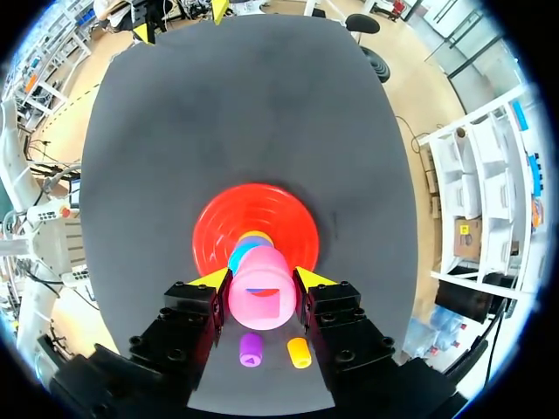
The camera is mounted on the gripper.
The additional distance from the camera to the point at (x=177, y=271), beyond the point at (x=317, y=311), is 0.173 m.
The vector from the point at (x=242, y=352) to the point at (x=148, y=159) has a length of 0.334 m.
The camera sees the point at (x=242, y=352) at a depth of 0.201 m.
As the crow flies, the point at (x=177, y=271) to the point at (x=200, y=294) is 0.209 m.
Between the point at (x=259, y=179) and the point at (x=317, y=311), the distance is 0.207 m.
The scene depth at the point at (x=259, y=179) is 0.257 m.
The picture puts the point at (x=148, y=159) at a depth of 0.252 m.
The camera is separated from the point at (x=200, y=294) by 0.073 m.
